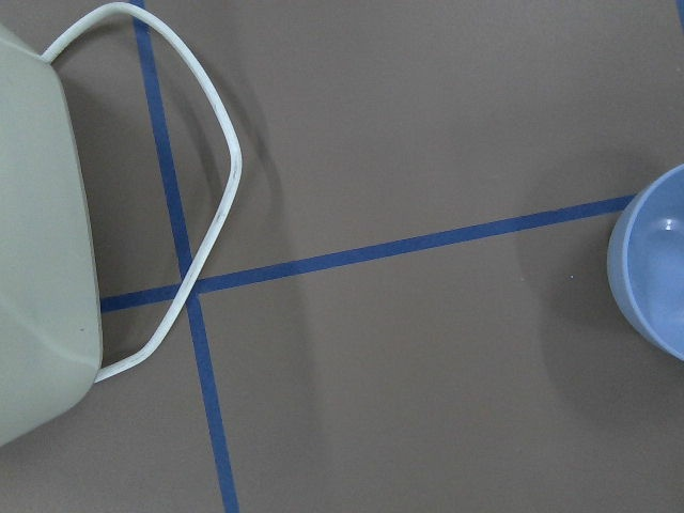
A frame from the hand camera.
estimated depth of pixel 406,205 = 14 in
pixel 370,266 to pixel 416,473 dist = 6 in
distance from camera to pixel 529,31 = 15 in
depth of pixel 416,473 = 14 in
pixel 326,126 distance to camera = 14 in
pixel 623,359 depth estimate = 14 in
